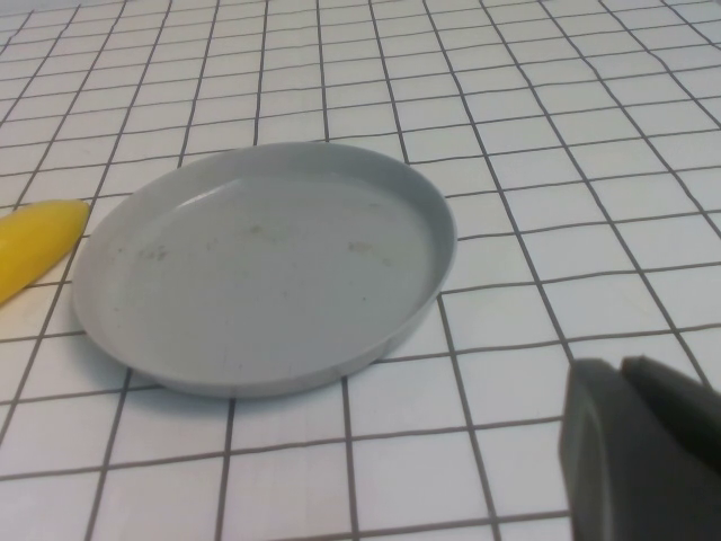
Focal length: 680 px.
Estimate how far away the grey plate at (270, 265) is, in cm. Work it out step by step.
True size ≈ 19.0 cm
Opposite edges: (73, 305), (455, 237)
Apparent size = √((455 − 73)² + (305 − 237)²) = 388 px
Distance = focal length × true size ÷ apparent size = 680 × 19.0 ÷ 388 = 33.3 cm
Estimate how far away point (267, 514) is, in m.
0.26
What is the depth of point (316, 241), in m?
0.37
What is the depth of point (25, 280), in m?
0.36
